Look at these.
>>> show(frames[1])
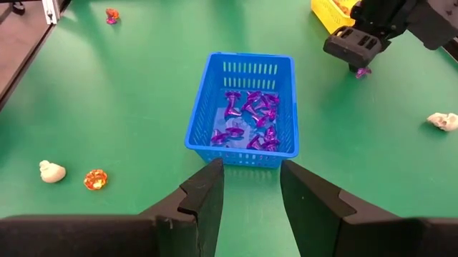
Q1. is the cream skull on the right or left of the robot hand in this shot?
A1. Left.

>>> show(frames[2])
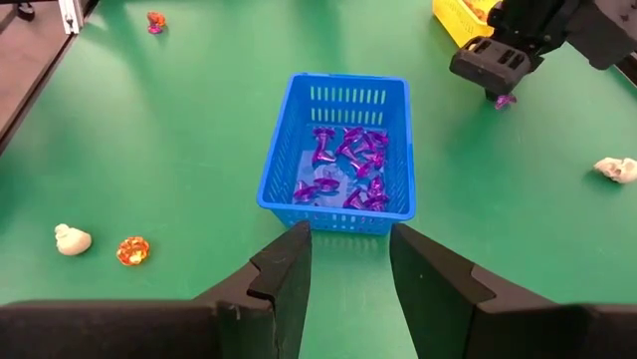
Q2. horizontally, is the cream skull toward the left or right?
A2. Left.

